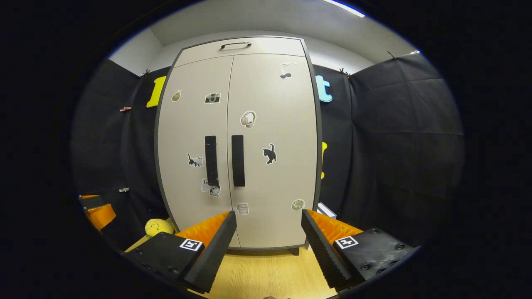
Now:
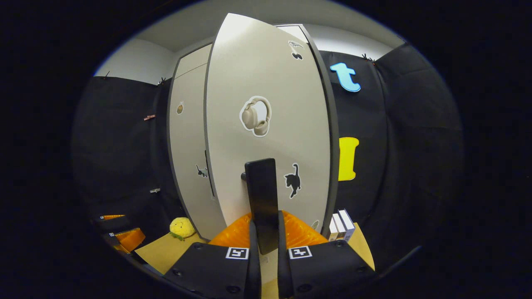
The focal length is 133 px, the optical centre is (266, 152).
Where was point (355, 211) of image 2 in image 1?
hidden
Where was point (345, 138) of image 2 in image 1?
hidden
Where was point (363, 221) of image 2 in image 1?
hidden
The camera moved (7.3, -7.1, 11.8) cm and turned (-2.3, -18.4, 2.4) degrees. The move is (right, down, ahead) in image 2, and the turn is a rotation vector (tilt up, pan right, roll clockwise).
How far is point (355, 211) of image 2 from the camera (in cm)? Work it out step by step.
In image 1: hidden, so can't triangulate
Estimated depth ≈ 63.9 cm
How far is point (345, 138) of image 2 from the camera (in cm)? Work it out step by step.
In image 1: hidden, so can't triangulate
Estimated depth ≈ 59.0 cm
